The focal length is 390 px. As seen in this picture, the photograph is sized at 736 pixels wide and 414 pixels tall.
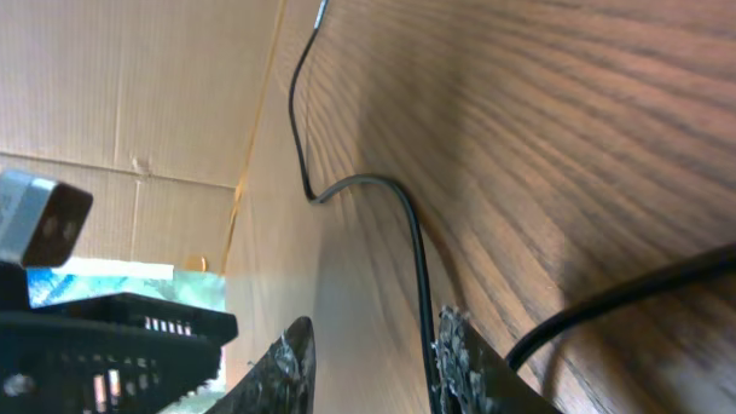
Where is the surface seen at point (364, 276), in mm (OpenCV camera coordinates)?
(-2, 38, 213)

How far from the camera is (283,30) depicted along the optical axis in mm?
590

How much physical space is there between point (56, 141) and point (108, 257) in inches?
9.43

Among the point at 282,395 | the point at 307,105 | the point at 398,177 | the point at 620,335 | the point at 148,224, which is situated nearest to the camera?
the point at 282,395

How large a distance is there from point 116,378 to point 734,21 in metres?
0.21

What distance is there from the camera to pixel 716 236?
0.246 feet

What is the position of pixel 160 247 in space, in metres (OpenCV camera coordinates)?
(-0.415, 0.081, 0.780)

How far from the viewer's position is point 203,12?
0.61m

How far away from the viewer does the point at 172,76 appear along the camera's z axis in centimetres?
64.3

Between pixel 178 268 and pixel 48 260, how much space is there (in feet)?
2.21

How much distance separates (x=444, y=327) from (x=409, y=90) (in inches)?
5.47

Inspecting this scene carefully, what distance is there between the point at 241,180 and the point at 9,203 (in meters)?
0.59

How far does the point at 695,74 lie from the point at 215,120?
2.332ft

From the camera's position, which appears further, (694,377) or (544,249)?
(544,249)

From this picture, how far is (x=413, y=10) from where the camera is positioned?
20.6 cm

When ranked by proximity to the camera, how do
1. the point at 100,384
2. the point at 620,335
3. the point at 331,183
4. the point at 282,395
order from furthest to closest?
the point at 331,183
the point at 100,384
the point at 620,335
the point at 282,395

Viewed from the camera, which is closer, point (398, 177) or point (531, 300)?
point (531, 300)

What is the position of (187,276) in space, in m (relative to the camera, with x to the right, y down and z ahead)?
(-0.388, 0.150, 0.841)

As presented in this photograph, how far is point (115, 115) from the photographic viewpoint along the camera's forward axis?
643 mm

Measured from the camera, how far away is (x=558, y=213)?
108mm

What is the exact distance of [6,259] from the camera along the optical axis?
171 millimetres

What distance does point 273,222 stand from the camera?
0.44 meters

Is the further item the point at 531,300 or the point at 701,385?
the point at 531,300
